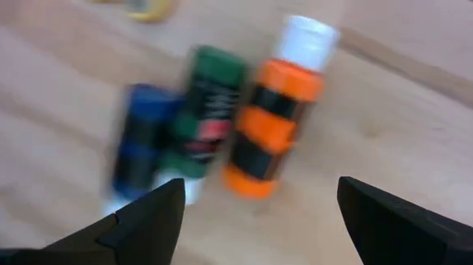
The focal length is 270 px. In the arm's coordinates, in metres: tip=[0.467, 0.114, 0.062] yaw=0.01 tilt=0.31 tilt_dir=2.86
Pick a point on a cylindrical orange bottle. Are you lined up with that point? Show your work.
Cylindrical orange bottle: at (273, 109)
Going straight down, the gripper lands at: (284, 158)
Offset right in the image ~ -0.007 m
Offset up in the image ~ 0.028 m
Image right, in the arm's axes = (cos(yaw), sin(yaw)) = (cos(0.01), sin(0.01)) = (1.000, 0.010)
Image up, in the arm's axes = (-sin(yaw), cos(yaw)) = (-0.010, 1.000)
Move = offset right * image right + offset up * image up = -0.007 * (1.000, 0.010) + 0.028 * (-0.010, 1.000) = (-0.007, 0.028) m
Target = tip + move = (0.467, 0.114) + (-0.007, 0.028) = (0.460, 0.142) m
Length of the move = sqrt((-0.007)**2 + 0.028**2) = 0.029 m
Lined up (within 0.02 m)? 0.029 >= 0.02, so no
